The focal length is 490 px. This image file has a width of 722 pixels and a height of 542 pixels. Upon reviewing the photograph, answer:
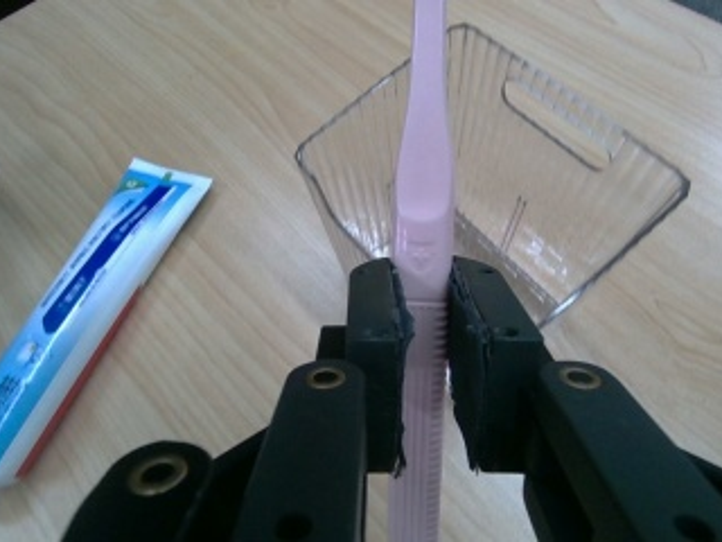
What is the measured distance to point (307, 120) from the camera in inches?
13.21

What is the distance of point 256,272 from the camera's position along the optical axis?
0.944 feet

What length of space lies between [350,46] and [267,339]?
229 mm

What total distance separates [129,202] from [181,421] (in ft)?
0.440

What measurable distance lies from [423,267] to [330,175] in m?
0.122

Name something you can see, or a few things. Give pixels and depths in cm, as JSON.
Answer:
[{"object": "toothbrush", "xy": [425, 170], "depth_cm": 9.7}]

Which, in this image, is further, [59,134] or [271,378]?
[59,134]

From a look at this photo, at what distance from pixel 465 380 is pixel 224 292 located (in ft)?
0.728

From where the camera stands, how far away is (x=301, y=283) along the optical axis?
11.09 inches

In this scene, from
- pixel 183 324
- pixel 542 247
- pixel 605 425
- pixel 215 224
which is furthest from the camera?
pixel 215 224

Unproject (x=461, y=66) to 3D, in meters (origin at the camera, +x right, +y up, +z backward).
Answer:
(0.043, 0.087, -0.208)

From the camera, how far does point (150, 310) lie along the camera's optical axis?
0.284 metres

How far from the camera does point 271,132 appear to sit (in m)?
0.334

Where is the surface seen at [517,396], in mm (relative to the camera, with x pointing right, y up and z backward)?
(25, -20, -76)

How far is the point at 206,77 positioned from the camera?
0.364 m

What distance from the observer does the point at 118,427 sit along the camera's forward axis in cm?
25.6

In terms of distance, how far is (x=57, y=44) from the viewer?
398 millimetres

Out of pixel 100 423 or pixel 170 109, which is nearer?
pixel 100 423
